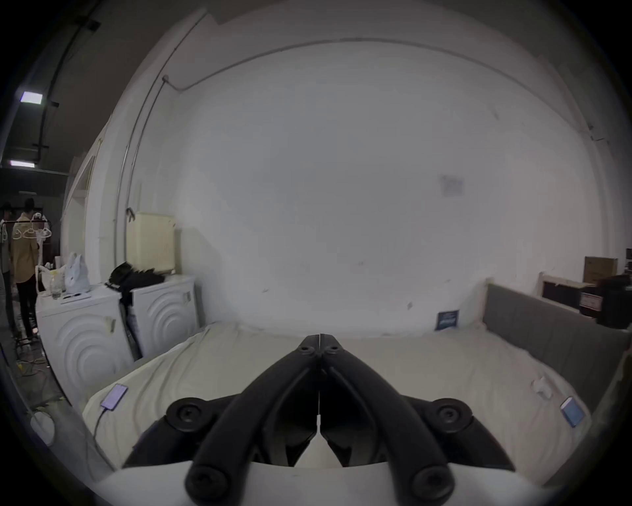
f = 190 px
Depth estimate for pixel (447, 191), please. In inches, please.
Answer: 40.7 inches.
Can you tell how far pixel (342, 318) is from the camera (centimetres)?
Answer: 118.1 centimetres.
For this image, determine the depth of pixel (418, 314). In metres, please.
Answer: 1.099 metres.
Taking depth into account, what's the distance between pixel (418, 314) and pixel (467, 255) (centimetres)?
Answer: 54.0 centimetres.
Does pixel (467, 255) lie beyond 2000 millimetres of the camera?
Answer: Nope.
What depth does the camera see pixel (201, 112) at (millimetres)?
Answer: 1289 millimetres.
